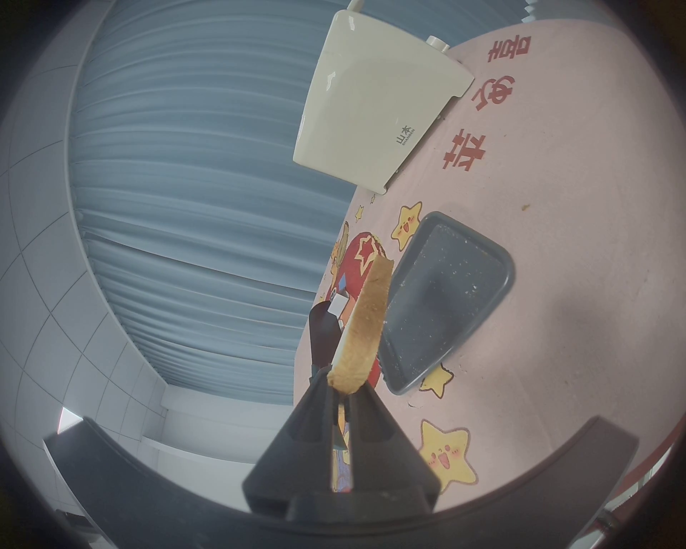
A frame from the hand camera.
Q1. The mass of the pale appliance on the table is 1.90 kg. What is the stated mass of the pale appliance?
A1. 1.90 kg

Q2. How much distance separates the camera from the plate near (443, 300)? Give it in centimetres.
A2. 14 centimeters

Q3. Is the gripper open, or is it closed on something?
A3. The gripper is closed on a slice of bread.

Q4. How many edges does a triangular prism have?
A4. A triangular prism has nine edges.

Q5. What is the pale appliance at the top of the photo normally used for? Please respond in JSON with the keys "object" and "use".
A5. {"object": "toaster", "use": "toasting slices of bread"}

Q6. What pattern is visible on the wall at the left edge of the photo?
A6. The wall shows a grid of lines resembling square tiles.

